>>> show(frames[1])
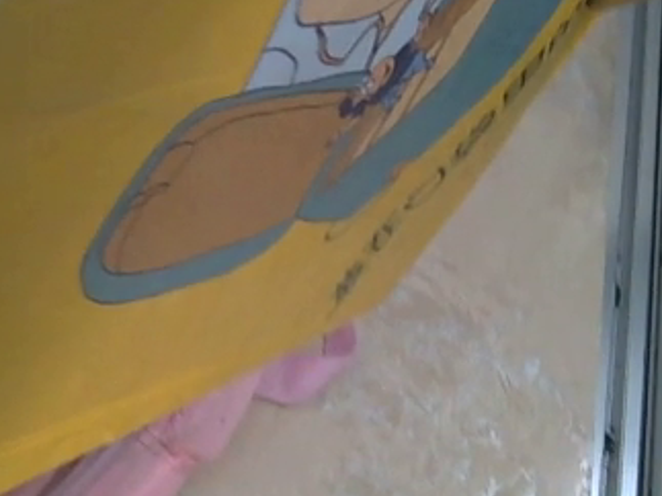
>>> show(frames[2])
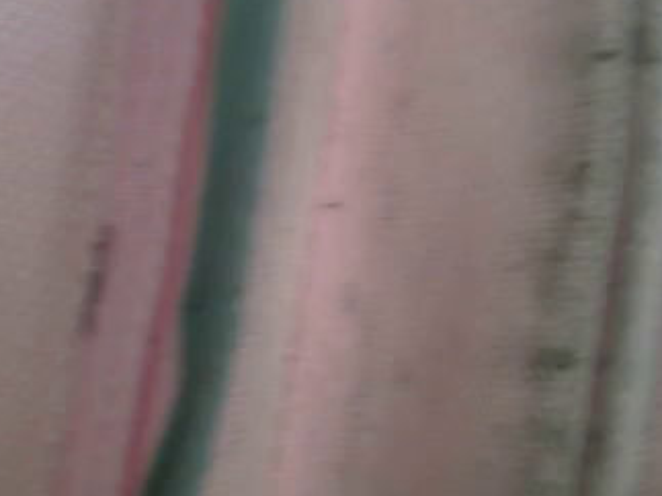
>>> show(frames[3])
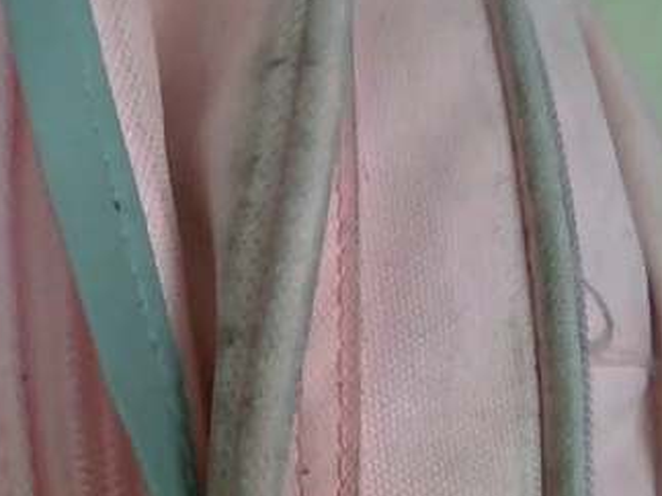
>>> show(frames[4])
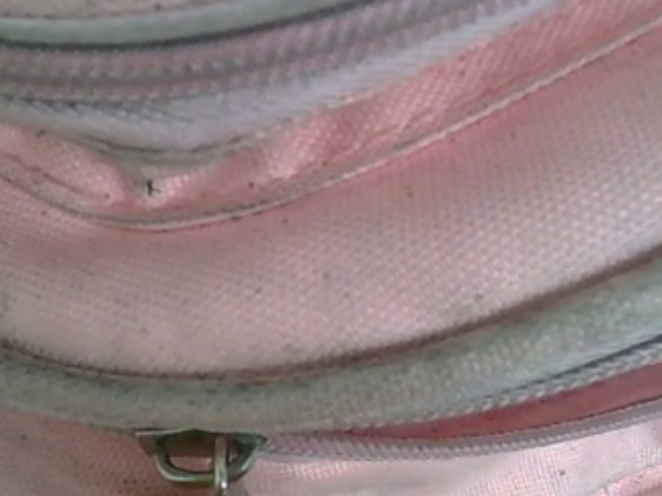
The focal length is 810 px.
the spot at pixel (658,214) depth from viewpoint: 8cm.
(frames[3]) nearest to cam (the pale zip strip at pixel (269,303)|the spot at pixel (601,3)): The pale zip strip at pixel (269,303).
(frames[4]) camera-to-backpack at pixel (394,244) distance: 9cm.
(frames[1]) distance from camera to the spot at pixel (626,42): 56cm.
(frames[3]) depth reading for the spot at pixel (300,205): 9cm.
